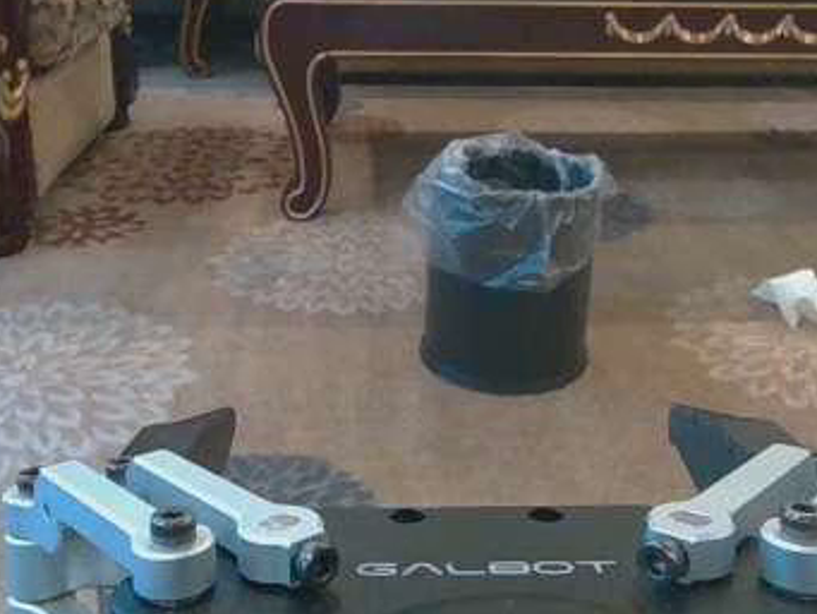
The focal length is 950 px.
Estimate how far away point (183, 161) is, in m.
2.115
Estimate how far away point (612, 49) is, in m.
1.666
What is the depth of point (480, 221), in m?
1.124
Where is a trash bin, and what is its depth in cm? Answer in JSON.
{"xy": [506, 207], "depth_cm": 110.2}
